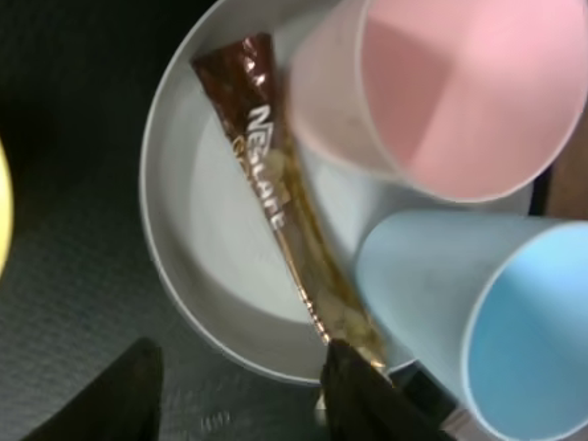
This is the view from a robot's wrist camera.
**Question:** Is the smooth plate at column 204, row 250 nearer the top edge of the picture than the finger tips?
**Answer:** Yes.

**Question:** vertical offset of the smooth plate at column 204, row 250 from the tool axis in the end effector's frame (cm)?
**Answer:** The gripper's vertical error to the smooth plate at column 204, row 250, expressed in its own frame, is 2.9 cm down.

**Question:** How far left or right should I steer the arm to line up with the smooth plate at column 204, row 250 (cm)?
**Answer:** Roughly 1.6 cm left for the smooth plate at column 204, row 250.

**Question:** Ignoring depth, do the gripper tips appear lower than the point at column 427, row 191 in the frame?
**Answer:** Yes.

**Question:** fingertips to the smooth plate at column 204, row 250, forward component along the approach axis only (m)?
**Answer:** Roughly 0.095 m.

